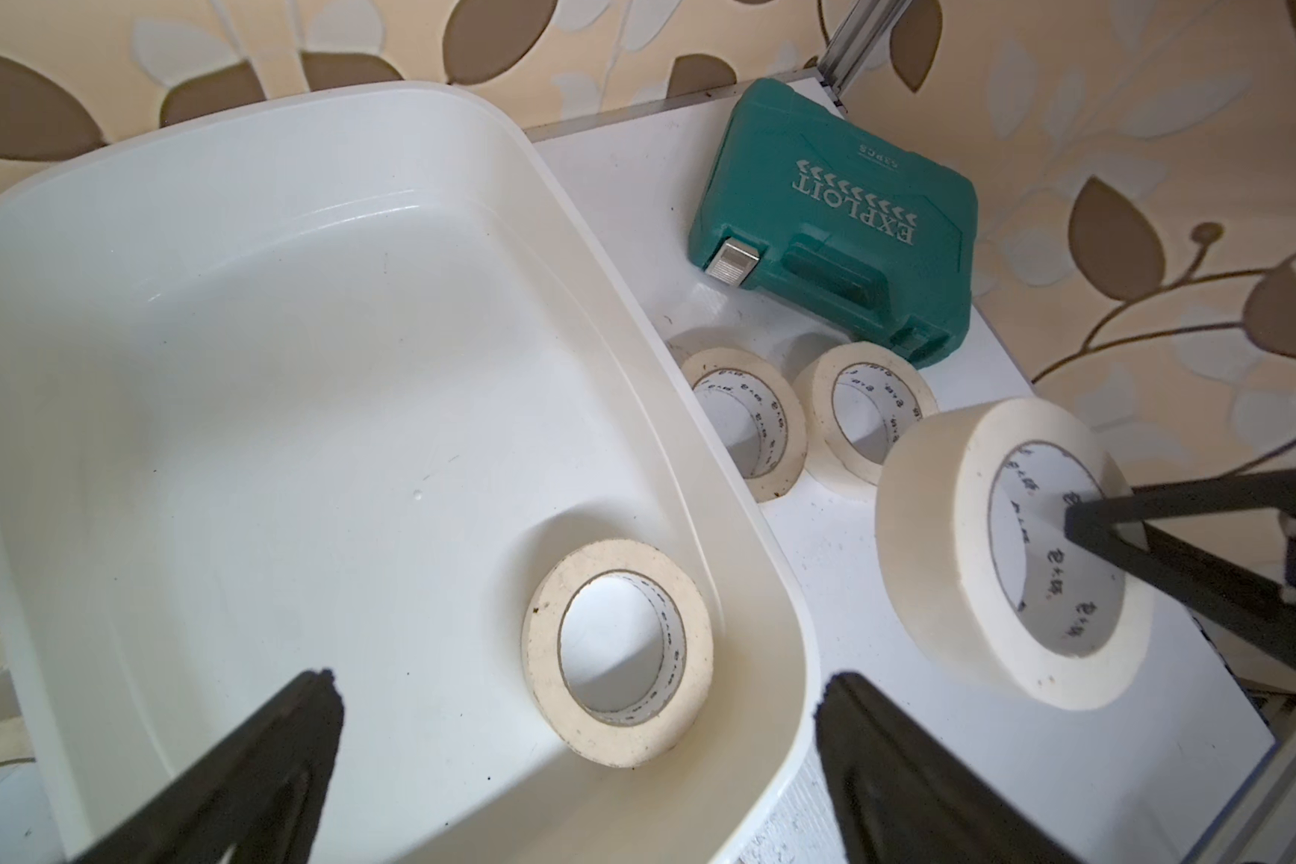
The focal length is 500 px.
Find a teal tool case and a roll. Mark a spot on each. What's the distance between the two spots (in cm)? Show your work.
Teal tool case: pixel (855, 221), depth ~ 42.6 cm
Roll: pixel (994, 610), depth ~ 18.2 cm
Gap across the image ~ 23.6 cm
Depth gap = 42.6 - 18.2 = 24.4 cm
Straight-line distance = sqrt(gap across the image**2 + depth gap**2) = sqrt(23.6**2 + 24.4**2) = 33.9 cm
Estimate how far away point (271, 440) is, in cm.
32.9
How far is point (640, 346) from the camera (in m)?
0.317
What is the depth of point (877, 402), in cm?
43.0
